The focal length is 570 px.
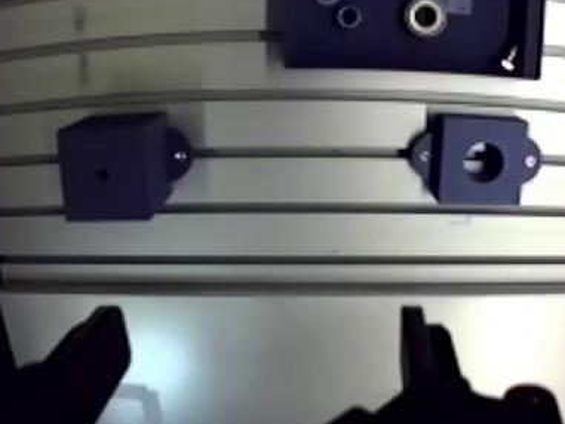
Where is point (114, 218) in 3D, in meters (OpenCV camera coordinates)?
(-0.133, 0.004, 0.439)

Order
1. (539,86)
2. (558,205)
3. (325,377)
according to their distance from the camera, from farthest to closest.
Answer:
(325,377)
(558,205)
(539,86)

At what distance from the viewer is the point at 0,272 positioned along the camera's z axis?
0.540 meters

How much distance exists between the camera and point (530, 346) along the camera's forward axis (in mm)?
525

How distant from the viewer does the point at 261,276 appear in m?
0.527

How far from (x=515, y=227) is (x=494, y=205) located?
0.161ft

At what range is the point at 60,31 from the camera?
1.516 feet

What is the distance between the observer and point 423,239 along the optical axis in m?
0.506

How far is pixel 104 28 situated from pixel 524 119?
37.5 cm

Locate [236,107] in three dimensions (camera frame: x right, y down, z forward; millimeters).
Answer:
(-40, -88, 477)

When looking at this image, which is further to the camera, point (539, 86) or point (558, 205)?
point (558, 205)

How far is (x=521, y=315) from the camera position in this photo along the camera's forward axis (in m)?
0.514

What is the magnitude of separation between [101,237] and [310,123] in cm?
22.3

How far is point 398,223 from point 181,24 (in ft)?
0.847

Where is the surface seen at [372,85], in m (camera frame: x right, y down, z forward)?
(0.074, -0.107, 0.465)

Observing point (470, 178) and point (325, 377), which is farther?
point (325, 377)

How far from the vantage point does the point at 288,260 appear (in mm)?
522

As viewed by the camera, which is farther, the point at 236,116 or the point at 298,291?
the point at 298,291

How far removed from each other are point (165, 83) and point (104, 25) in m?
0.077

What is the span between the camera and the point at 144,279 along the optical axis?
0.532 meters

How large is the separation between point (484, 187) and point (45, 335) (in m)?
0.450

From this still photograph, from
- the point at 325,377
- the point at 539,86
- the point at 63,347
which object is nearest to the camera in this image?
the point at 63,347

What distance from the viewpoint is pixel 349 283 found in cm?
52.4
